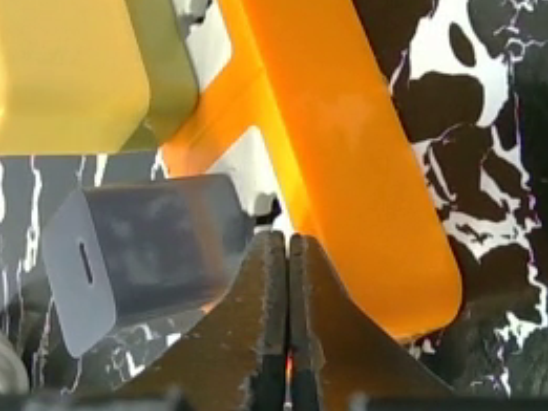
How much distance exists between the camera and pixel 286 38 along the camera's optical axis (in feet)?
0.55

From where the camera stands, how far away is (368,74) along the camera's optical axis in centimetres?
17.3

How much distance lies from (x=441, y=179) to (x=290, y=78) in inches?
1.46

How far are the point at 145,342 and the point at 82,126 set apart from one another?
134 mm

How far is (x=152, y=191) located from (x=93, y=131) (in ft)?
0.07

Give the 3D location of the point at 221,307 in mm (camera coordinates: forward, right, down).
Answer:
(107, -7, 13)

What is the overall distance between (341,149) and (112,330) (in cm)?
5.5

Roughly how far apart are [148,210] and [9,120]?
0.03 meters

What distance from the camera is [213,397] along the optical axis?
0.258 ft

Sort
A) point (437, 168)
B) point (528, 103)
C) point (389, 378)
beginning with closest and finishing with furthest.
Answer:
point (389, 378) → point (528, 103) → point (437, 168)

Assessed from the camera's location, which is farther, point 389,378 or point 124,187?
point 124,187

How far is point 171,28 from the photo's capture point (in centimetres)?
18.4

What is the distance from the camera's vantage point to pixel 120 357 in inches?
12.08

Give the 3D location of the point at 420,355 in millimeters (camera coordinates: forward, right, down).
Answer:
(178, 32, 32)

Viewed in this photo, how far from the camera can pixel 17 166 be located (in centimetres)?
38.4

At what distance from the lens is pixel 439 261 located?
16.2 cm

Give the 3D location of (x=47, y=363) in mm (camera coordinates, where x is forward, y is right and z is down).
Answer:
(372, -100, 70)

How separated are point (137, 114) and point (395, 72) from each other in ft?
0.18

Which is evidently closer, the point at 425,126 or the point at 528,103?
the point at 528,103

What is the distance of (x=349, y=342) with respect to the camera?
0.307ft

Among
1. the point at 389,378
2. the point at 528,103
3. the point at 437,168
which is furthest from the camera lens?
the point at 437,168

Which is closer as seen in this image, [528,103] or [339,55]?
[528,103]

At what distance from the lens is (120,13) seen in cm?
17.8
